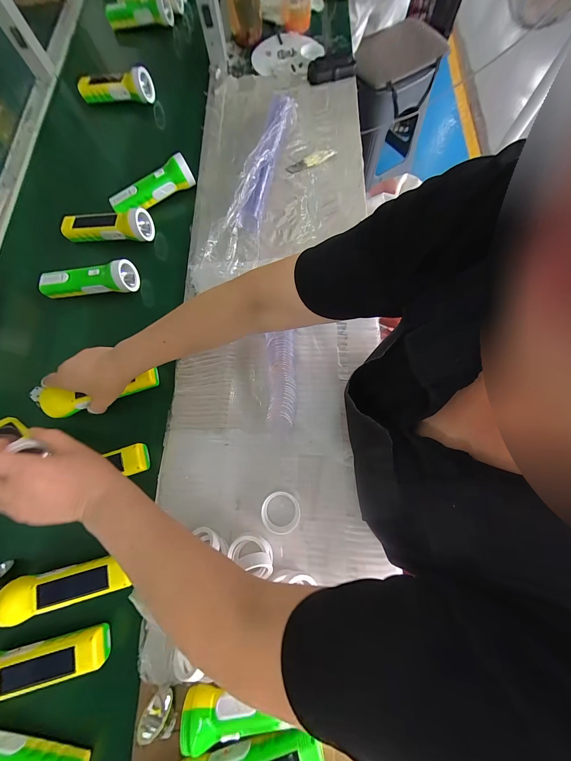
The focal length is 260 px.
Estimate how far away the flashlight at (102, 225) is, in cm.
46.4
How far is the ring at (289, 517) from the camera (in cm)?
37.3
